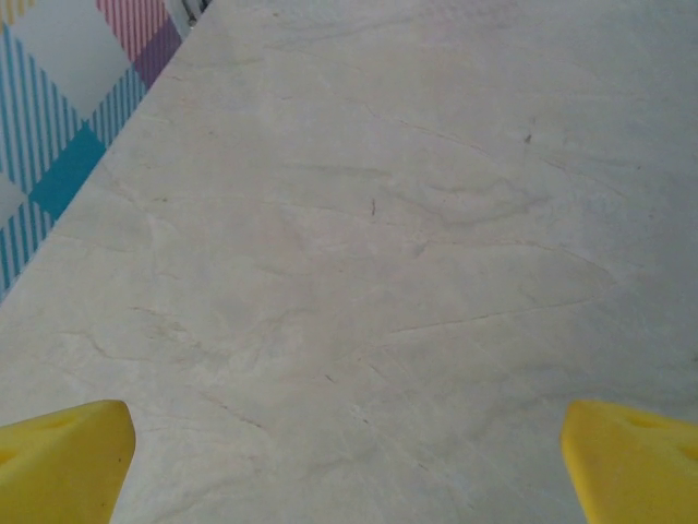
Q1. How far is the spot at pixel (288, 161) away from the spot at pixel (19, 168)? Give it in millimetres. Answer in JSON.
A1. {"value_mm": 221}

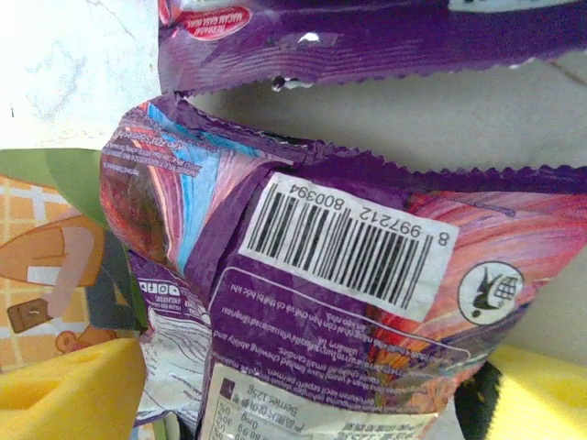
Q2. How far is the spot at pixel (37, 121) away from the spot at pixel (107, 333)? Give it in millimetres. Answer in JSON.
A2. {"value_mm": 149}

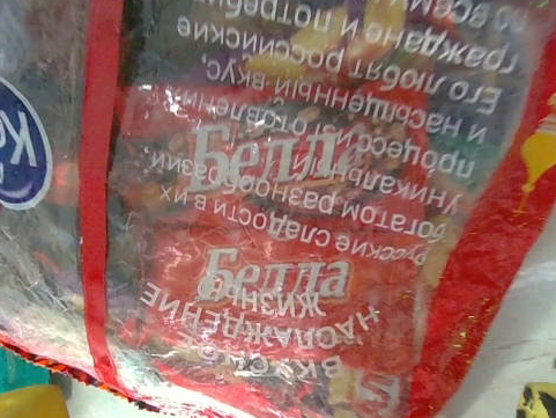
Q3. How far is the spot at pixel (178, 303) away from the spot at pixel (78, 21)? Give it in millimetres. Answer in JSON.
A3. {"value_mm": 70}

